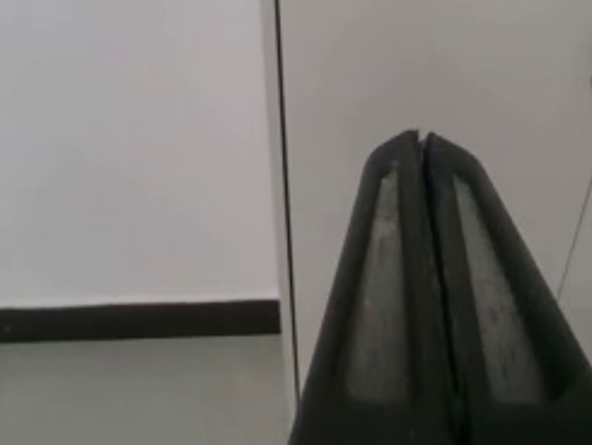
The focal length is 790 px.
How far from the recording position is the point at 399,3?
1.838 feet

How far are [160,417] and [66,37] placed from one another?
0.57 meters

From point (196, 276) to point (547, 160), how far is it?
66.2 cm

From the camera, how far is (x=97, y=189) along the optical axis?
43.01 inches

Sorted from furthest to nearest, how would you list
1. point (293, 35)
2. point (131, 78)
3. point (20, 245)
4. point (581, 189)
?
point (20, 245), point (131, 78), point (581, 189), point (293, 35)

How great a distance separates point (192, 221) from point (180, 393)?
275mm

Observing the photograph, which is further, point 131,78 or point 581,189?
point 131,78

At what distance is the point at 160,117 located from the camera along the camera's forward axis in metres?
1.01

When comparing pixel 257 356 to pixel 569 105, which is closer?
pixel 569 105

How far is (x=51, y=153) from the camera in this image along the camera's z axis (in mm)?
1049

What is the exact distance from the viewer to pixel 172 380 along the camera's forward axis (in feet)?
4.06

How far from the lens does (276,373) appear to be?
1.24 meters

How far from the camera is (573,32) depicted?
23.01 inches

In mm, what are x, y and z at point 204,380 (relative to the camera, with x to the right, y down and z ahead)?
(-136, 240, 1235)

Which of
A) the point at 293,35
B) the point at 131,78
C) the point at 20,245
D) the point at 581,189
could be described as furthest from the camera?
the point at 20,245

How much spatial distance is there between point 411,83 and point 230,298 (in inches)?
27.55

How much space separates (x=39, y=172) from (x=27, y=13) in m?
0.23

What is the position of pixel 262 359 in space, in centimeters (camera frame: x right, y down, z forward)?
(-4.9, 21.2, 125.9)

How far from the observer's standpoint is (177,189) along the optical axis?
1.09 m

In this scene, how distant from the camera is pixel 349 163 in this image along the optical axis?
2.158ft

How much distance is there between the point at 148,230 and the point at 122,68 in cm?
26.8

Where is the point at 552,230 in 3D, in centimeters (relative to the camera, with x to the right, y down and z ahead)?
(24.3, 0.8, 73.4)
